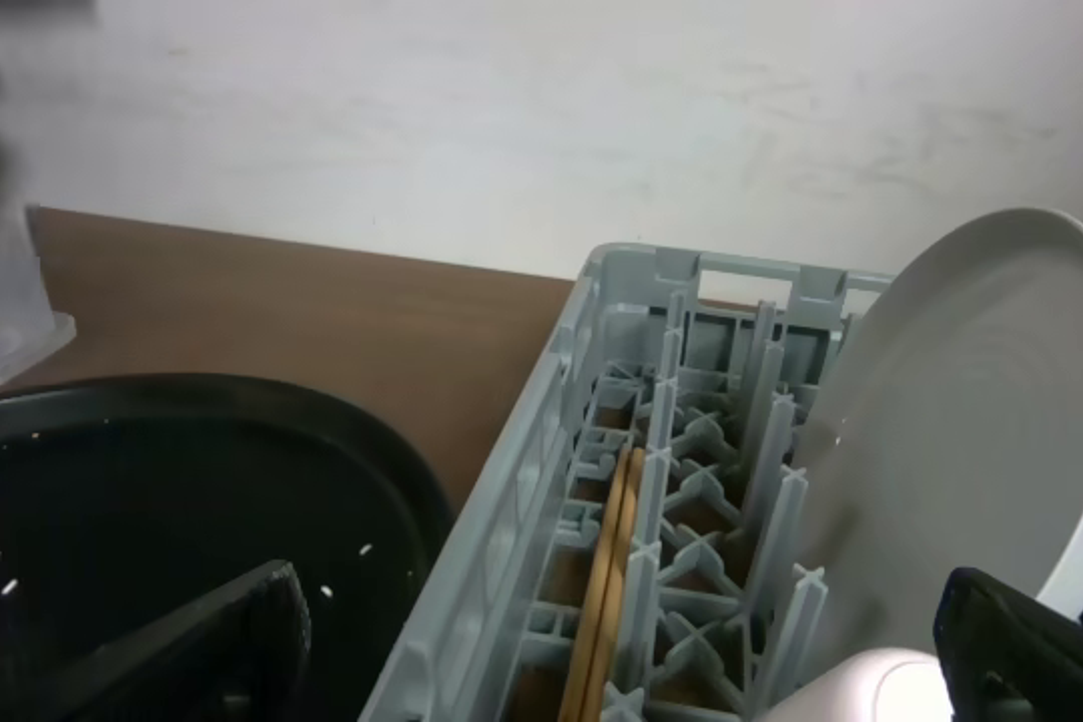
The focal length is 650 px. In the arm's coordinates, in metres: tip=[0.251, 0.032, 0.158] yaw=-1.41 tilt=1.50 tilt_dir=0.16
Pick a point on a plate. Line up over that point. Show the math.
Plate: pixel (979, 420)
Spot straight below the gripper: below the picture
Error right in the picture ~ 0.140 m
Error up in the picture ~ 0.135 m
Picture right, in the arm's axes = (cos(yaw), sin(yaw)) = (cos(-1.41), sin(-1.41)) = (0.160, -0.987)
Picture up, in the arm's axes = (-sin(yaw), cos(yaw)) = (0.987, 0.160)
Move = error right * picture right + error up * picture up = 0.140 * (0.160, -0.987) + 0.135 * (0.987, 0.160) = (0.156, -0.117) m
Goal = tip + move = (0.251, 0.032) + (0.156, -0.117) = (0.407, -0.085) m
Length of the move = sqrt(0.156**2 + (-0.117)**2) = 0.195 m
Lined up to begin with (within 0.02 m)? 0.195 >= 0.02, so no
